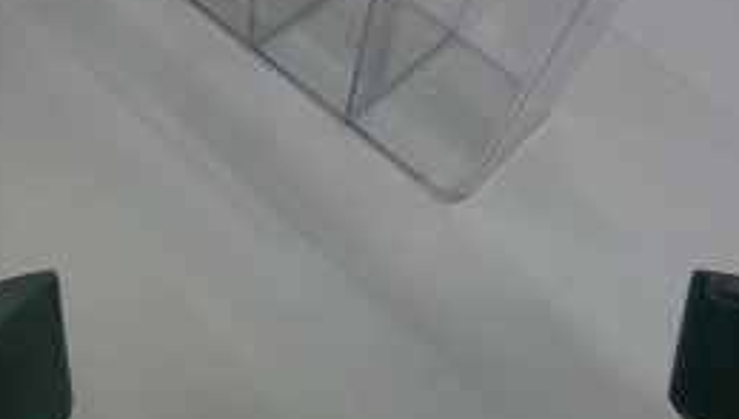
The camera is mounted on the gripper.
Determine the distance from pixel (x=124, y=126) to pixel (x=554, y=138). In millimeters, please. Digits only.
134
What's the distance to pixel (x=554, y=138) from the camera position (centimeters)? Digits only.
20.6
